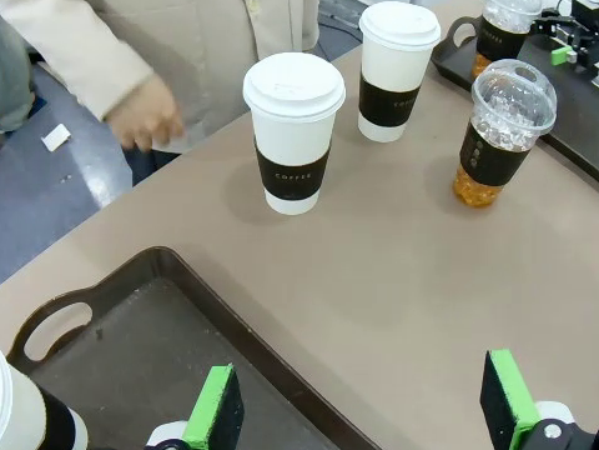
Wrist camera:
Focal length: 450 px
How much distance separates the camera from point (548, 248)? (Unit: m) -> 0.49m
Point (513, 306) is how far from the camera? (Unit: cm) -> 44cm
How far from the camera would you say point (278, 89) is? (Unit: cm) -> 37cm
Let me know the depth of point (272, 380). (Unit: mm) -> 391mm
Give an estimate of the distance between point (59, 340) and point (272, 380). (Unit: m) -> 0.22m
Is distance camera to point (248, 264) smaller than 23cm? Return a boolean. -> false
